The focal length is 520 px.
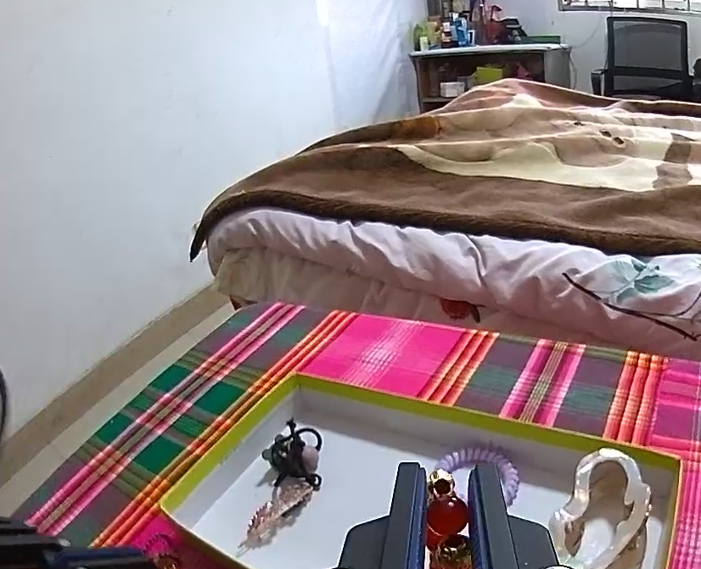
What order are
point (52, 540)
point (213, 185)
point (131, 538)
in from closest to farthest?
point (52, 540)
point (131, 538)
point (213, 185)

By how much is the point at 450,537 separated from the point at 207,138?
68.52 inches

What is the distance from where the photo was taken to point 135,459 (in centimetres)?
38.3

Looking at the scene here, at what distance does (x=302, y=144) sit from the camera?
2054 mm

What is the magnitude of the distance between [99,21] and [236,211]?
884 mm

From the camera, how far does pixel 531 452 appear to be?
0.954ft

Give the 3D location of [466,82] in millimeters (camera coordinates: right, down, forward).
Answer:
(564, -1069, 2545)

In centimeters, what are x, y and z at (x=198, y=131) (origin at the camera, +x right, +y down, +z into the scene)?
(-51.5, -51.2, 163.8)

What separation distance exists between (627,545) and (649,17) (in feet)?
9.256

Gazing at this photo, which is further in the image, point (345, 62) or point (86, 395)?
point (345, 62)

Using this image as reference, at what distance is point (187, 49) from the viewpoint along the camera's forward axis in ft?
5.025

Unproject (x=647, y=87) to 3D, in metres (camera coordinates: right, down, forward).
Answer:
(1.399, -1.023, 2.140)

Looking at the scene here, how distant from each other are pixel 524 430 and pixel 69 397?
141.8 centimetres

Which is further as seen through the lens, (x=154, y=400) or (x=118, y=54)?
(x=118, y=54)

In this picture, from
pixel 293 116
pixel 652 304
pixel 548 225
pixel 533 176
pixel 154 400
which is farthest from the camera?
pixel 293 116

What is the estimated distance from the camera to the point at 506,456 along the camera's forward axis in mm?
302

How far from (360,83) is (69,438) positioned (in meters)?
1.857

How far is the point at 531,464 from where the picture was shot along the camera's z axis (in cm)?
29.2

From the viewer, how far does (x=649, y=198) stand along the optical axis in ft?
2.550

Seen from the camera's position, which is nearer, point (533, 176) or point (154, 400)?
point (154, 400)

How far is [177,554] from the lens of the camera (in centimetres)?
29.1

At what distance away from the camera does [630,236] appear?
0.663 m

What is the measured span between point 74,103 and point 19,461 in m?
0.977
